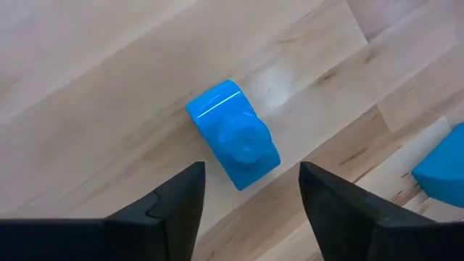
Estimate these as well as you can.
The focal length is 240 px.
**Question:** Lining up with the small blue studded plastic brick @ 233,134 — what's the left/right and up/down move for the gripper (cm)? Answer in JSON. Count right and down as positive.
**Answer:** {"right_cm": -1.0, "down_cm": -1.2}

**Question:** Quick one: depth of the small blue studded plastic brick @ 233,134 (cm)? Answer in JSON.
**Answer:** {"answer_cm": 12.4}

